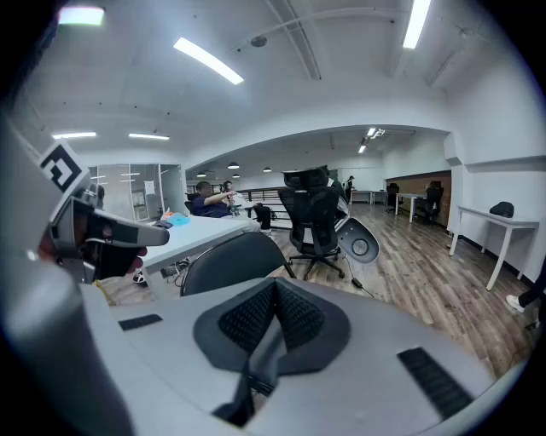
Query: What's the depth to the point at (212, 255)?
Result: 14.4 inches.
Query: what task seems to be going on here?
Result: it's not clear, but someone seems to be handling a hand-held gripper device in an office.
Query: How distant is the backrest seen at (234, 261) from the point at (264, 247)?
Result: 5.7 inches.
Query: What's the spatial distance between the point at (244, 270) and the point at (212, 255)?
Result: 5.0 inches.
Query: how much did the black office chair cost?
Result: can't tell that from a photo
Query: nearer the camera? the point at (224, 238) or the backrest seen at (234, 261)
Result: The backrest seen at (234, 261).
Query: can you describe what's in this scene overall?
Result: it's a fisheye view of a bright open office with white walls, a wood-look floor and long ceiling lights. there are white tables and black chairs around, with a few people in the background. dark gripper parts fill the bottom of the frame, and a device with a black and white square marker is on the left.
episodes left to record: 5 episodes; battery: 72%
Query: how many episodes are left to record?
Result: 5 episodes
